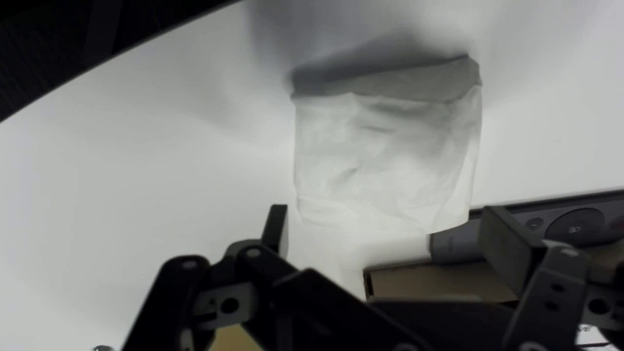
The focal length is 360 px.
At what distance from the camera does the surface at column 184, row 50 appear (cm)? approximately 18.0 cm
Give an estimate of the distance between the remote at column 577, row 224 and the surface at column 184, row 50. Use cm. approximately 28.0 cm
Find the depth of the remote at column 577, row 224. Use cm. approximately 25.4 cm
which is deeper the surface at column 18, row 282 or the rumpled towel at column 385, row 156 the surface at column 18, row 282
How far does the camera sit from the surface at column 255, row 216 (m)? approximately 0.248 m
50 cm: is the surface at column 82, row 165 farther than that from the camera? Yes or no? no
